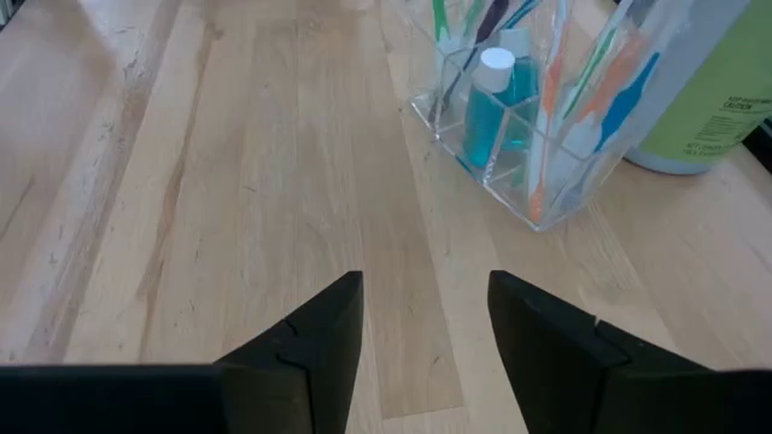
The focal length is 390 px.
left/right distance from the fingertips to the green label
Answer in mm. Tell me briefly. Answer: 216 millimetres right, roughly.
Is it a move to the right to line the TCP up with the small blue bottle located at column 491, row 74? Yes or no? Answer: yes
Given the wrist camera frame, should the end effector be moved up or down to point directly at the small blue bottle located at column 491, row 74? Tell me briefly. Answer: Shift up.
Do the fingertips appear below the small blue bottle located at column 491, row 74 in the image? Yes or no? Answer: Yes.
